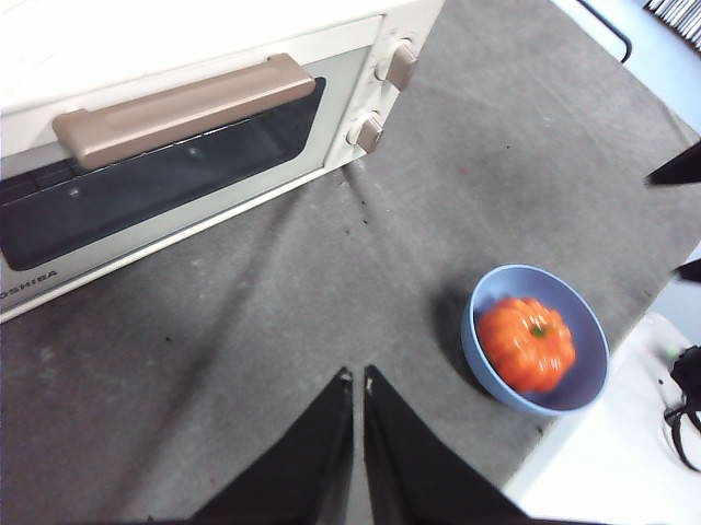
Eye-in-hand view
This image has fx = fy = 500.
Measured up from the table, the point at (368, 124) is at 0.09 m.
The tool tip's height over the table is 0.27 m.
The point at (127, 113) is 0.19 m above the table.
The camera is 0.39 m above the table.
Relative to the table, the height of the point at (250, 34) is 0.20 m.
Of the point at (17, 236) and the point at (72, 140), the point at (17, 236) is lower.
